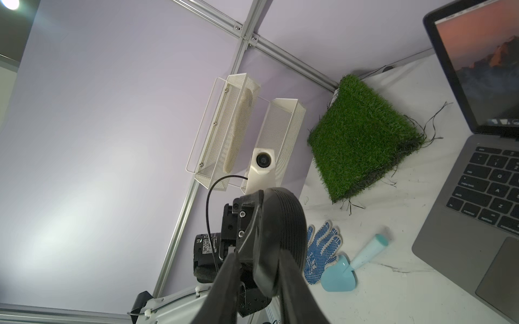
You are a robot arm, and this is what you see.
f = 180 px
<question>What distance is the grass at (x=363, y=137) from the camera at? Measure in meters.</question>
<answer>about 0.482 meters</answer>
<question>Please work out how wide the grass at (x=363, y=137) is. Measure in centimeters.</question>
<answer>about 28.2 centimeters</answer>
